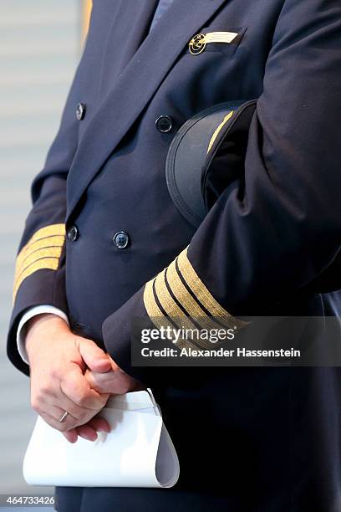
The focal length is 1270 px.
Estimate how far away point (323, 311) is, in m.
1.73
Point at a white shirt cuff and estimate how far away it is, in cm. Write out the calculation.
Position in the image: (24, 325)
Opposite edges: (17, 350), (50, 305)
Apparent size = sqrt((50 - 17)**2 + (350 - 305)**2) = 56 px
Physical size ~ 8.1 cm
Depth = focal length * physical size / apparent size = 1270 * 8.1 / 56 = 183.7 cm
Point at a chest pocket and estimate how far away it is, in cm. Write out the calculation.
Position in the image: (216, 40)
Opposite edges: (185, 48), (245, 32)
Apparent size = sqrt((245 - 185)**2 + (48 - 32)**2) = 62 px
Physical size ~ 8.0 cm
Depth = focal length * physical size / apparent size = 1270 * 8.0 / 62 = 163.9 cm
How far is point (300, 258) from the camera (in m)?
1.54
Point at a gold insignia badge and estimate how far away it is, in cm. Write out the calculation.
Position in the image: (209, 38)
Opposite edges: (188, 46), (236, 33)
Apparent size = sqrt((236 - 188)**2 + (46 - 33)**2) = 50 px
Physical size ~ 6.6 cm
Depth = focal length * physical size / apparent size = 1270 * 6.6 / 50 = 167.6 cm
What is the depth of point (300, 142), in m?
1.53
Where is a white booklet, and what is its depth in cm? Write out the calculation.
Position in the image: (109, 451)
Opposite edges: (22, 464), (170, 439)
Apparent size = sqrt((170 - 22)**2 + (464 - 439)**2) = 150 px
Physical size ~ 20.0 cm
Depth = focal length * physical size / apparent size = 1270 * 20.0 / 150 = 169.3 cm
